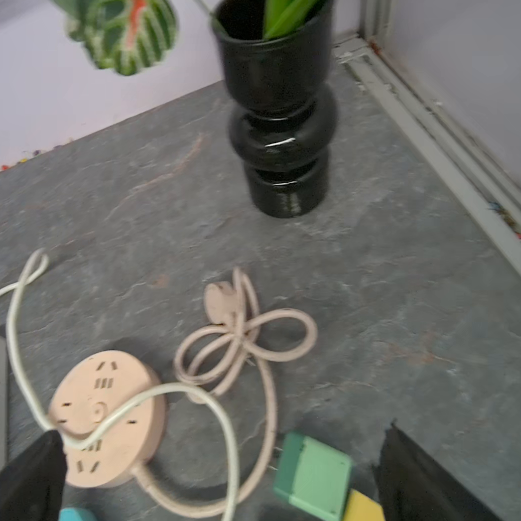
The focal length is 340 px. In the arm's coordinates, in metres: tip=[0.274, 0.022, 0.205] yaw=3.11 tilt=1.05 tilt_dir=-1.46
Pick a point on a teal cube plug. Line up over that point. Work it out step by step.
Teal cube plug: pixel (311, 482)
Spot straight below the gripper: (277, 479)
Gap right in the picture ≈ 0.023 m
Gap up in the picture ≈ -0.001 m
Picture right, in the arm's axes = (cos(yaw), sin(yaw)) = (cos(3.11), sin(3.11)) = (-1.000, 0.032)
Picture up, in the arm's axes = (-sin(yaw), cos(yaw)) = (-0.032, -1.000)
Move = gap right × picture right + gap up × picture up = 0.023 × (-1.000, 0.032) + (-0.001) × (-0.032, -1.000) = (-0.023, 0.002) m
Target = tip + move = (0.274, 0.022) + (-0.023, 0.002) = (0.251, 0.024) m
Distance to move = √((-0.023)² + 0.002²) = 0.023 m
Lined up before the move (within 0.02 m)? 0.023 ≥ 0.02, so no
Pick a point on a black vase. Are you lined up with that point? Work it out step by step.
Black vase: pixel (274, 71)
Spot straight below the gripper: (277, 479)
Gap right in the picture ≈ 0.031 m
Gap up in the picture ≈ 0.231 m
Picture right, in the arm's axes = (cos(yaw), sin(yaw)) = (cos(3.11), sin(3.11)) = (-1.000, 0.032)
Picture up, in the arm's axes = (-sin(yaw), cos(yaw)) = (-0.032, -1.000)
Move = gap right × picture right + gap up × picture up = 0.031 × (-1.000, 0.032) + 0.231 × (-0.032, -1.000) = (-0.038, -0.230) m
Target = tip + move = (0.274, 0.022) + (-0.038, -0.230) = (0.236, -0.208) m
Distance to move = √((-0.038)² + (-0.230)²) = 0.233 m
Lined up (within 0.02 m)? 0.233 ≥ 0.02, so no
